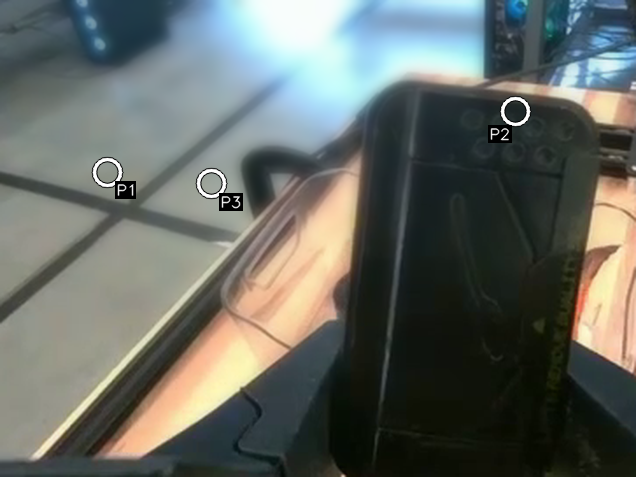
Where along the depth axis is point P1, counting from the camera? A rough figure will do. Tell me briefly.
Maybe 2.5 m.

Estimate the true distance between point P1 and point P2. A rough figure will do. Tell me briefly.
~2.6 m

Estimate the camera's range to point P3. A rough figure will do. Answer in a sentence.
The camera is 2.3 m from point P3.

